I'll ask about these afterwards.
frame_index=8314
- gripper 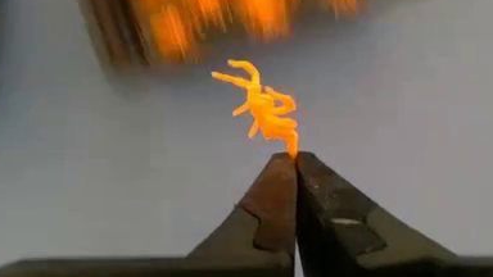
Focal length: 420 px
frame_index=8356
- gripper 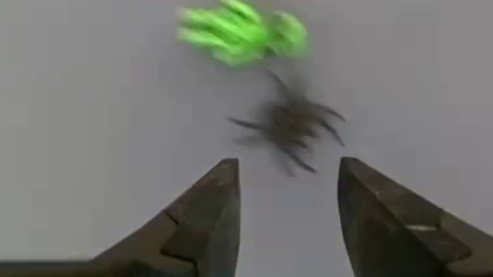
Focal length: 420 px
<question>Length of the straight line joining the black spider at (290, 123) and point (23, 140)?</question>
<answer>Best guess: 9 cm.</answer>
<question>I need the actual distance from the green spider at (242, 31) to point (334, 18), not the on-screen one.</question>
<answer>3 cm</answer>
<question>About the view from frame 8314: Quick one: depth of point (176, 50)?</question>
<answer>I'd estimate 22 cm.</answer>
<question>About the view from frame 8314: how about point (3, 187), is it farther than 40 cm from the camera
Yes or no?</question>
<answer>no</answer>
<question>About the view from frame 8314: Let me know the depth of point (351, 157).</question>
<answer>The depth is 22 cm.</answer>
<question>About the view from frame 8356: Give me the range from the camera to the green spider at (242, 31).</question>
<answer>Around 13 cm.</answer>
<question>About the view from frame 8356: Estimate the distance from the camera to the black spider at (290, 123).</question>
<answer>The camera is 14 cm from the black spider at (290, 123).</answer>
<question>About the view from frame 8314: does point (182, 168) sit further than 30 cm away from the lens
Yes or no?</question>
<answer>no</answer>
